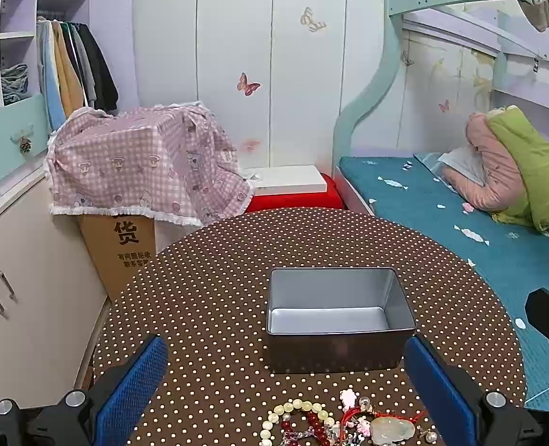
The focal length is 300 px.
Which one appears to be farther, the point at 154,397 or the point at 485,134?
the point at 485,134

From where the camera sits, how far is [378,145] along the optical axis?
169.5cm

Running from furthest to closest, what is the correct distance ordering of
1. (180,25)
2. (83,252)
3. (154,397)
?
1. (180,25)
2. (83,252)
3. (154,397)

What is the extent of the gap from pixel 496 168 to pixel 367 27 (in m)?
1.020

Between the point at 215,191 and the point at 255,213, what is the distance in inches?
32.62

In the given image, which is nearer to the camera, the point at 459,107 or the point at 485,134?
the point at 485,134

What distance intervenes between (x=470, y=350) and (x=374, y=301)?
0.143 metres

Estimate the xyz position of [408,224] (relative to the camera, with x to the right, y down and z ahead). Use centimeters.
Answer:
(52.6, -0.4, 107.4)

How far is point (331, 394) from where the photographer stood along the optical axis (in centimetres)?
25.2

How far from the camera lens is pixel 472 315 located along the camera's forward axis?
32.3 centimetres

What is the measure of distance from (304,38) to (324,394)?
162.4cm

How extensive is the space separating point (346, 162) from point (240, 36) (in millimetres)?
933

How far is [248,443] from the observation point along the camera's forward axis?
208mm

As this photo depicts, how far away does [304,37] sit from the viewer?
4.477ft

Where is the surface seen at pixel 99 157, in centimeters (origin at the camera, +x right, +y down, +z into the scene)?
(-61.0, -24.4, 88.0)

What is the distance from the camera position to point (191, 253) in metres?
0.467

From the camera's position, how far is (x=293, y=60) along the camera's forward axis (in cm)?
142.7

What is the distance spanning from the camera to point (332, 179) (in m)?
1.750

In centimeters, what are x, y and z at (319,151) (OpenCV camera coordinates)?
(26.6, -43.2, 171.5)

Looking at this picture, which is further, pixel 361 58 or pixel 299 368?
pixel 361 58

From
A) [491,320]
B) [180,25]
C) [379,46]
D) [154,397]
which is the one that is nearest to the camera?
[154,397]

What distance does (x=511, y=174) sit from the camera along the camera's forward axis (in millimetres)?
999

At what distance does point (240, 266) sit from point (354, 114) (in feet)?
4.718
